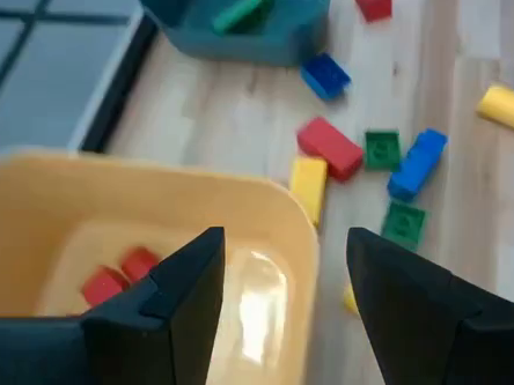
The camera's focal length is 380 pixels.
Which way, left or right in the camera view, would the green square block seen at (404, 222) need to slide to close the horizontal gap with the small yellow block seen at (309, 167)?
Answer:
Left
If the red block seen at (324, 142) and the green square block seen at (404, 222) traded places in a tray, with the green square block seen at (404, 222) moving to where the red block seen at (324, 142) is, which way in the image would the green square block seen at (404, 222) move, left or right?
Answer:
Left
Calling sorted(objects, key=lambda o: o.y) on pixel coordinates with y pointing down, which is first, the red block seen at (324, 142) or the green square block seen at (404, 222)?
Answer:
The red block
Turn this photo upside down. Is the gripper then to the left or right of the red block seen at (324, 142)?
Answer:
Right
